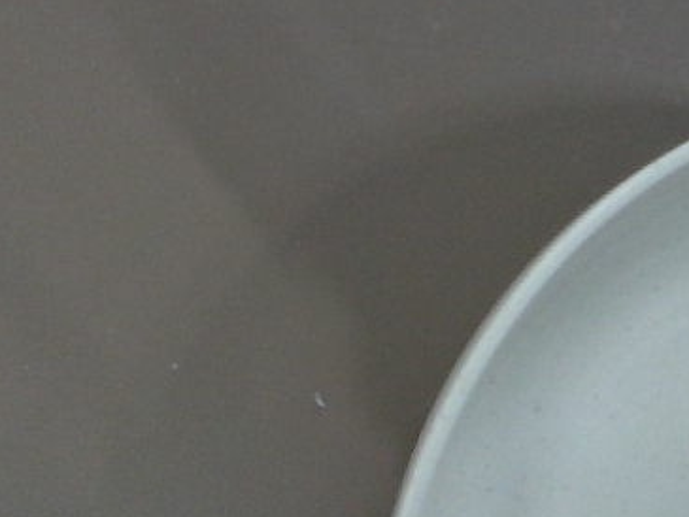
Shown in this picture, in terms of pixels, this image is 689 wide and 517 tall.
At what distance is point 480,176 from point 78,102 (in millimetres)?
84

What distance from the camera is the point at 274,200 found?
7.11 inches

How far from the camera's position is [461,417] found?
18.1 centimetres

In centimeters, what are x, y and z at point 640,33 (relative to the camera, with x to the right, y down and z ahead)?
(6.4, -4.9, 18.9)

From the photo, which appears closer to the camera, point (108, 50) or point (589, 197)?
point (108, 50)

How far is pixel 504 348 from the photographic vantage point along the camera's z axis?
7.08 inches

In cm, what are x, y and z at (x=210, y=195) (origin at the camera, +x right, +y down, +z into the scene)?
(-2.7, -1.3, 17.8)

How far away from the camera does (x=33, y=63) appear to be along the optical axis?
0.553 feet

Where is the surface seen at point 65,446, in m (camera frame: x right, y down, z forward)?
(-0.057, 0.038, 0.180)

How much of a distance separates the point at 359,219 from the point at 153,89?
0.05 m

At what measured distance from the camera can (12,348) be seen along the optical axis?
0.577 ft

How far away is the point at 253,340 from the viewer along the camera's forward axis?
184 mm

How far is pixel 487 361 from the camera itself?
0.18 meters

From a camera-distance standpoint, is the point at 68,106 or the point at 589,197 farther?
the point at 589,197

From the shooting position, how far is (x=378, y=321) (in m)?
0.19

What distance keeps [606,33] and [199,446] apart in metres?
0.12

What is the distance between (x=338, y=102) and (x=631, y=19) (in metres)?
0.07

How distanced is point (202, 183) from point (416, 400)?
0.214 ft

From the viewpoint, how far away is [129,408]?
181mm
